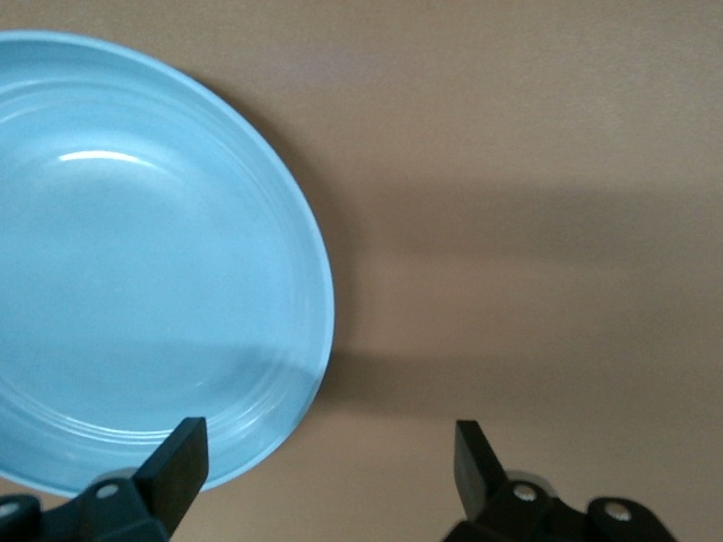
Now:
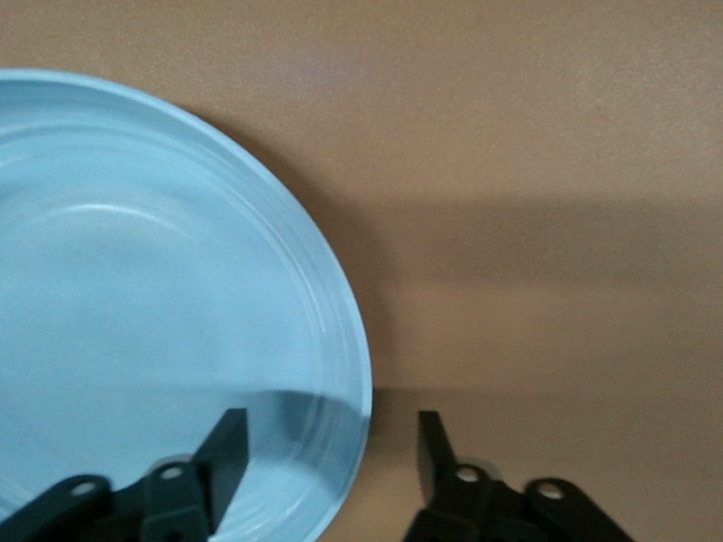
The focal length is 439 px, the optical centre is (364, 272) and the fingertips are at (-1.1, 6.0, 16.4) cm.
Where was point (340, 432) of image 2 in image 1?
[296, 384]
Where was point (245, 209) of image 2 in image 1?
[240, 169]
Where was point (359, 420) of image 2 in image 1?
[313, 378]
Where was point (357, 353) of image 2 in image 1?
[324, 318]
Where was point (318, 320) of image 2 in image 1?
[295, 285]
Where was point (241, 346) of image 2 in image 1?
[224, 303]
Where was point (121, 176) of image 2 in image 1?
[124, 129]
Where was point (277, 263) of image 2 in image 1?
[266, 226]
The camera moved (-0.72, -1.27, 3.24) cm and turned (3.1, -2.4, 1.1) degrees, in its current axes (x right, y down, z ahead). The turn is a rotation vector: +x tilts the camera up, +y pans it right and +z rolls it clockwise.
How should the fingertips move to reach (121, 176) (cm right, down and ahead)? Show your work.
Same point in image 1: (124, 129)
Lens distortion: small
Corrected for the turn = (124, 129) rotated by (-3.1, 2.4, -1.1) degrees = (148, 162)
Parallax in x = 148 - 121 = 27 px
Pixels from centre = 148 - 364 = -216 px
Depth = (focal length * move right - pixels from centre * move ahead) / parallax = (439 * (-0.72) - (-216) * 3.24) / 27 = (-316.08 - (-699.84)) / 27 = 383.76 / 27 = 14.2 cm
Right of the camera = (x - centre x) * depth / focal length = (121 - 364) * 14.2 / 439 = -7.9 cm
Down from the camera = (y - centre y) * depth / focal length = (176 - 272) * 14.2 / 439 = -3.1 cm
From the fingertips = (right, down, depth) - fingertips = (-7.9, -3.1, 14.2) - (-1.1, 6.0, 16.4) = (-6.8, -9.1, -2.2) cm
Between the fingers? no
